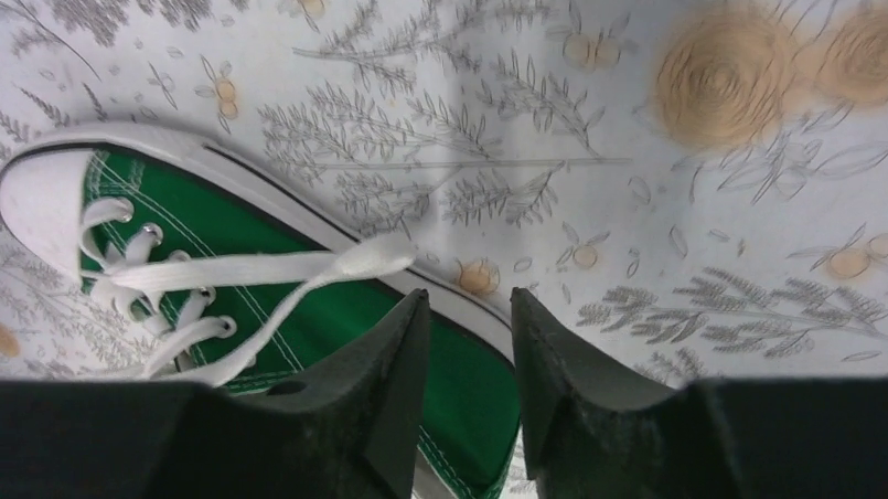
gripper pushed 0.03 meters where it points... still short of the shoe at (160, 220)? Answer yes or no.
Yes.

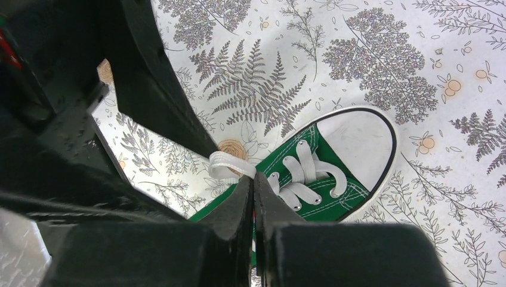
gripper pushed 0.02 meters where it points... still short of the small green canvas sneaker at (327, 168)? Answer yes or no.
Yes.

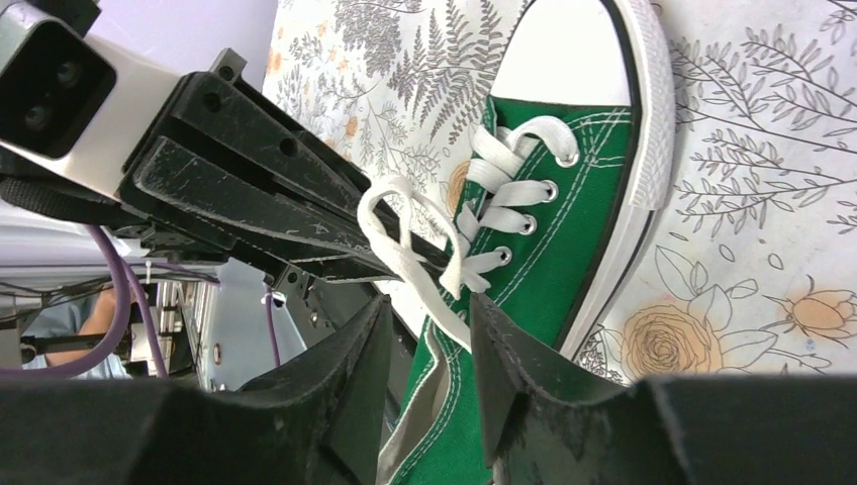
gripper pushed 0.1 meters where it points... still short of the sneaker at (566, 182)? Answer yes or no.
No.

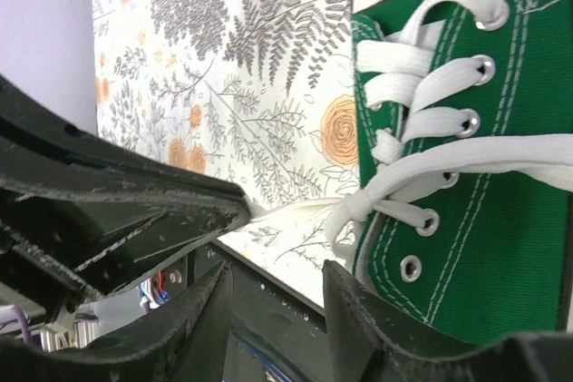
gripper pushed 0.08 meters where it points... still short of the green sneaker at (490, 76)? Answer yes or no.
No.

